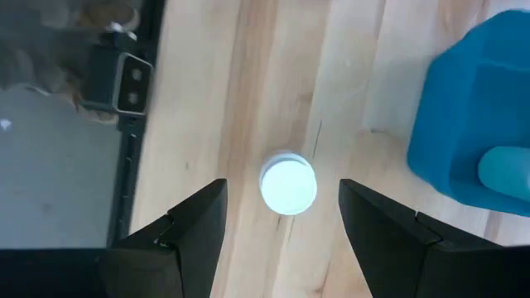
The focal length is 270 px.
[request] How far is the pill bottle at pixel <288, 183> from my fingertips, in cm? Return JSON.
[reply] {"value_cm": 6.5}
